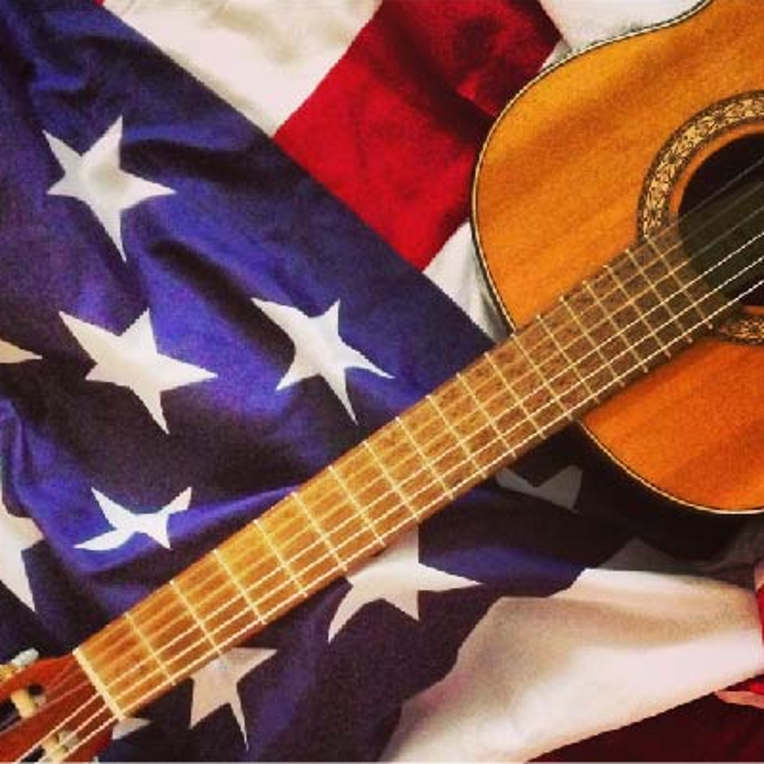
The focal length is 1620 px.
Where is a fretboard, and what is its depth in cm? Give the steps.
Position in the image: (409, 472)
Opposite edges: (100, 684), (690, 272)
Size in pixels = √((690 − 100)² + (684 − 272)²) = 720 px
True size ≈ 41.5 cm
Distance from the camera = focal length × true size / size in pixels = 1620 × 41.5 / 720 = 93.4 cm
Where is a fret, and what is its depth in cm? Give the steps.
Position in the image: (638, 310)
Opposite edges: (608, 262), (667, 356)
Size in pixels = √((667 − 608)² + (356 − 262)²) = 111 px
True size ≈ 6.3 cm
Distance from the camera = focal length × true size / size in pixels = 1620 × 6.3 / 111 = 91.9 cm
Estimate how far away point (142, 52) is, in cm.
103.0
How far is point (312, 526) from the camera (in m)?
0.936
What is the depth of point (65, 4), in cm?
103.5
